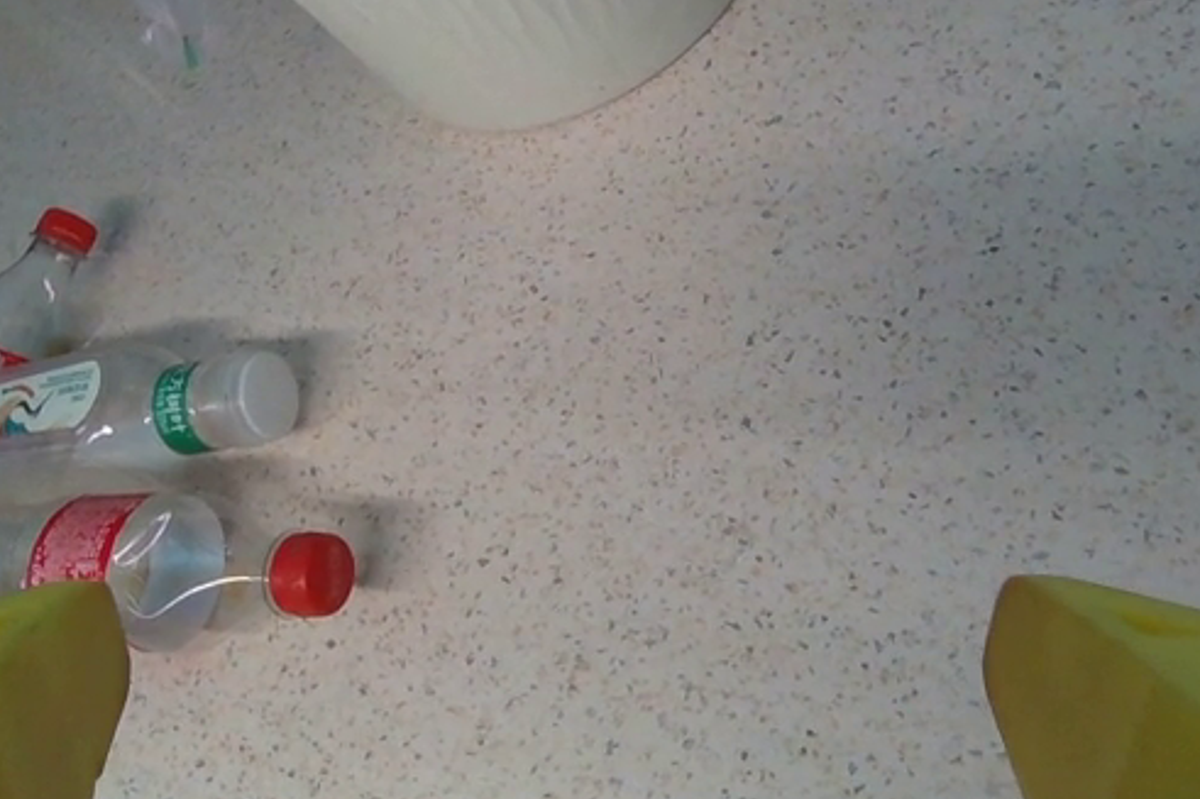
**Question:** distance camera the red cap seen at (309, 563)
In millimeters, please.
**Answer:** The camera is 339 millimeters from the red cap seen at (309, 563).

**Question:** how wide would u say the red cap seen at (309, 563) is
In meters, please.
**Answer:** My estimate is 0.031 meters.

